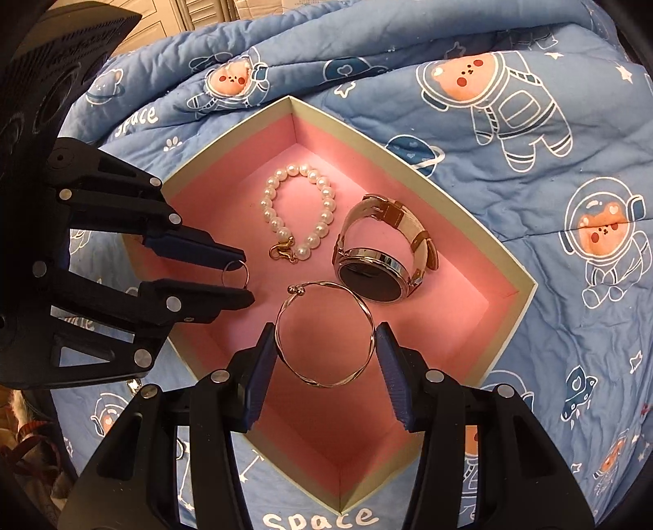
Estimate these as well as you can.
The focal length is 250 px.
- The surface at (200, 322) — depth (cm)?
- About 10.6 cm.
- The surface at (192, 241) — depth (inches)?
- Approximately 4.5 in.
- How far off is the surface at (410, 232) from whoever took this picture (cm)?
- Looks like 15.0 cm.
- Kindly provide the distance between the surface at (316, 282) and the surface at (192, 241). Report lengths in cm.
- Roughly 7.5 cm in a straight line.
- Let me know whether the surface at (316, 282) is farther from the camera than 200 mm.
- No.
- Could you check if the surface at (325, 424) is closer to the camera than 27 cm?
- Yes.
